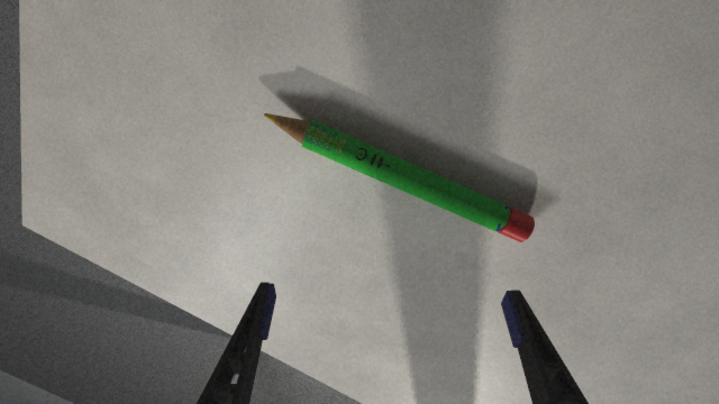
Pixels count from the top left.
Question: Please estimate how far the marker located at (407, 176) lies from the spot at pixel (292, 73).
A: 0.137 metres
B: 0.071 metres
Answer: B

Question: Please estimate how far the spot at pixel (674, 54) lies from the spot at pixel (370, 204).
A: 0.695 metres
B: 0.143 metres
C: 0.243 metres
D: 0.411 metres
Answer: B

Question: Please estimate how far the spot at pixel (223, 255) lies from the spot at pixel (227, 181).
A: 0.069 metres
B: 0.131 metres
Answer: A

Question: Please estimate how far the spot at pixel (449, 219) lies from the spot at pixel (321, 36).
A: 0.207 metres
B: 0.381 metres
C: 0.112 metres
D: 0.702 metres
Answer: C

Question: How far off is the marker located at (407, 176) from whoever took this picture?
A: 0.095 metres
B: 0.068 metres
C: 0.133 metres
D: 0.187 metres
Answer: D

